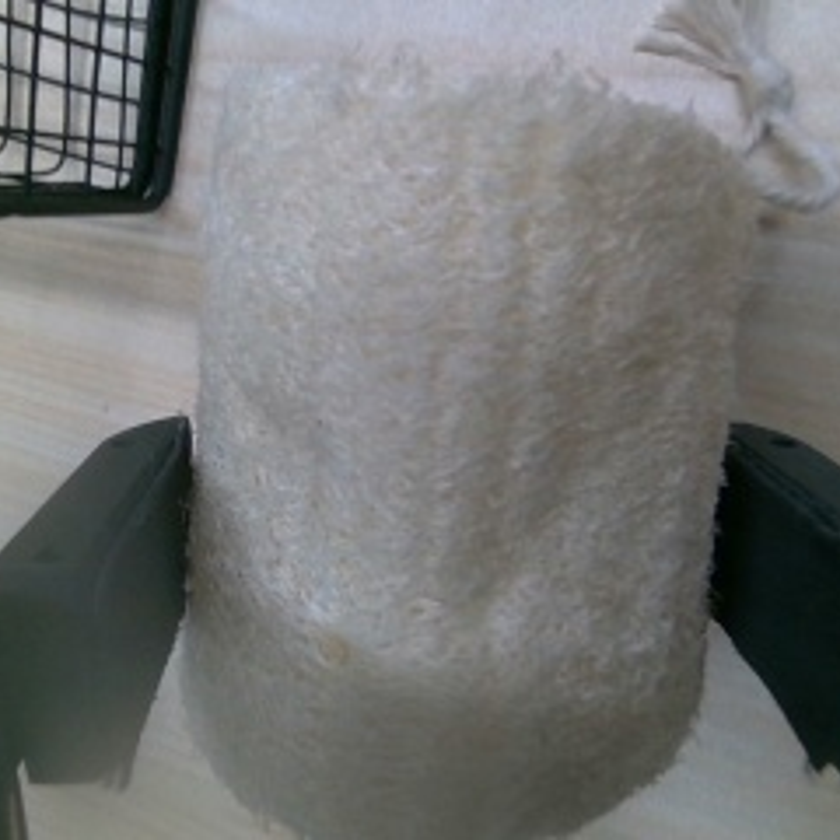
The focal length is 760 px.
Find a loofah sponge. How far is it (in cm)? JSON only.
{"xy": [456, 456], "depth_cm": 6.7}
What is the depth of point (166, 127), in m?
0.130
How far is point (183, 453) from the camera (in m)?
0.091
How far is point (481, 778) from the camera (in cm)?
7.3
